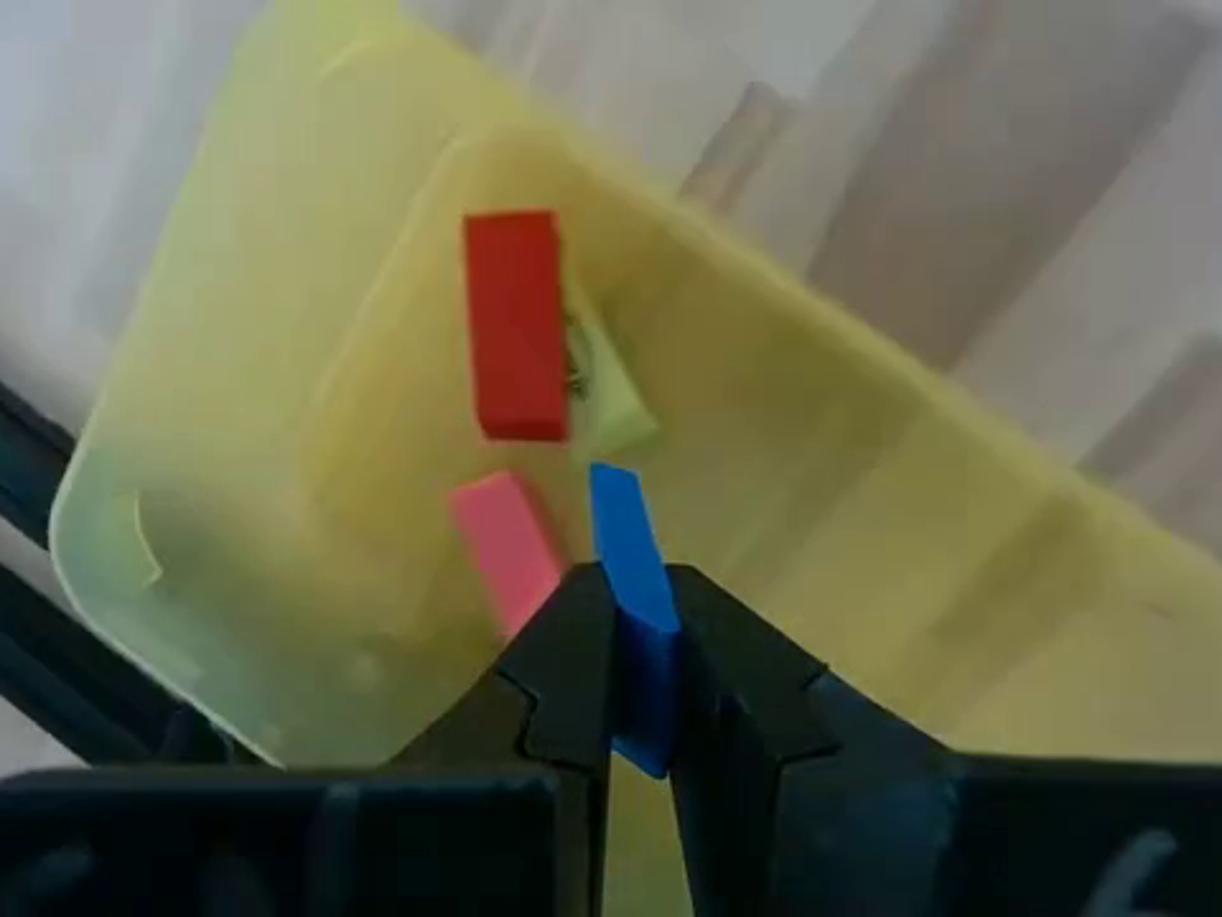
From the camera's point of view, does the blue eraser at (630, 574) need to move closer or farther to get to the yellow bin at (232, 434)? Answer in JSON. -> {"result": "farther"}
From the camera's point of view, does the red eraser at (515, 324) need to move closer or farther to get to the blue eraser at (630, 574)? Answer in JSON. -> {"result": "closer"}
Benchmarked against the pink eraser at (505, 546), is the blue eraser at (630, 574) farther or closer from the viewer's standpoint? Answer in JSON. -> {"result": "closer"}
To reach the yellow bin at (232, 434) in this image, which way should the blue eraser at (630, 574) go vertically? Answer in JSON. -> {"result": "up"}
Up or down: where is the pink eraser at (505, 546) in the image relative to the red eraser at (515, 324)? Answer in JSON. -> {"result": "down"}
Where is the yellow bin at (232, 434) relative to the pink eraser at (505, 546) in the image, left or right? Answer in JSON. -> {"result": "left"}
